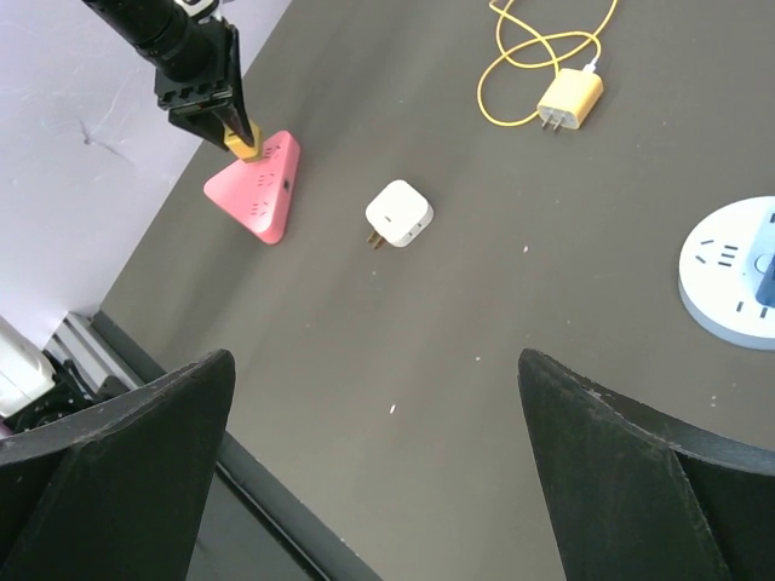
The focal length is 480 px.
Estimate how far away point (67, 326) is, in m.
0.761
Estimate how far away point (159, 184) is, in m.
0.812
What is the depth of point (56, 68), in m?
0.657
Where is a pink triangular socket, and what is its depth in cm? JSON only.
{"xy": [254, 190], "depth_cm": 58.4}
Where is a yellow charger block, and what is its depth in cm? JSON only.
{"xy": [574, 91], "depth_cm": 42.8}
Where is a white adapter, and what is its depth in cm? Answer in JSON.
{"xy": [400, 212], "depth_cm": 48.8}
